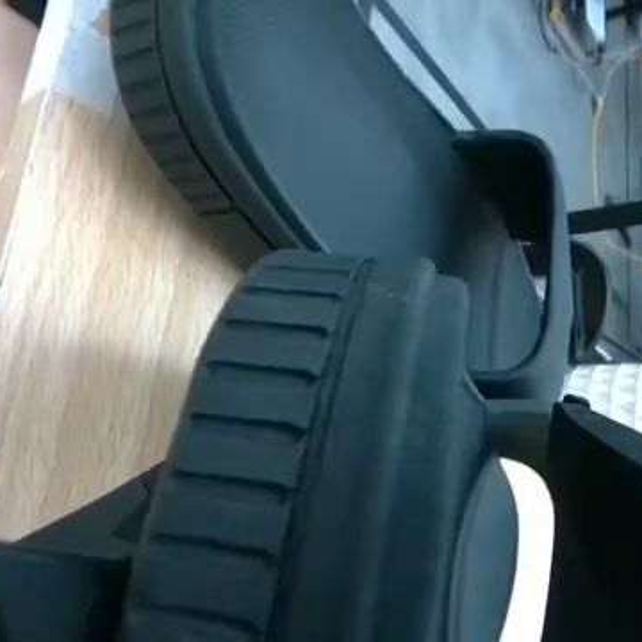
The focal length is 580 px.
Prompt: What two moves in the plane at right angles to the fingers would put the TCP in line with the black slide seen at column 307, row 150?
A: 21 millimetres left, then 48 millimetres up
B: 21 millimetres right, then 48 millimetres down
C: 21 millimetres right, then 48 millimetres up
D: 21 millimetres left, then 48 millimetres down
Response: A

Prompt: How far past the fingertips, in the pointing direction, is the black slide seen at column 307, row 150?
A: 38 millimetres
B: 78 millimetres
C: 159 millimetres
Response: A

